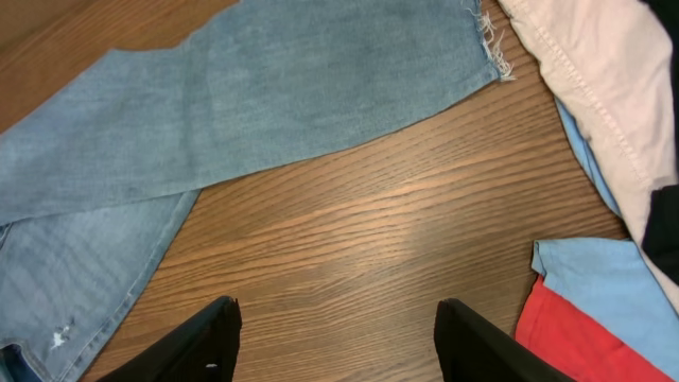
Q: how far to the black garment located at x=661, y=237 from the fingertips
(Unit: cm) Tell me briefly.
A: approx 29.8 centimetres
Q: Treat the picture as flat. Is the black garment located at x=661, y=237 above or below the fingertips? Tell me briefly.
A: The black garment located at x=661, y=237 appears above the fingertips in the picture.
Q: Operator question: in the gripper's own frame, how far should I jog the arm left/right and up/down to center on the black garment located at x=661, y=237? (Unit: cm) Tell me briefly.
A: Move 24.7 centimetres to the right and 7.0 centimetres down.
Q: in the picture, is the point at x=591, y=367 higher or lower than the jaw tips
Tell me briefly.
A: The point at x=591, y=367 is lower in the picture.
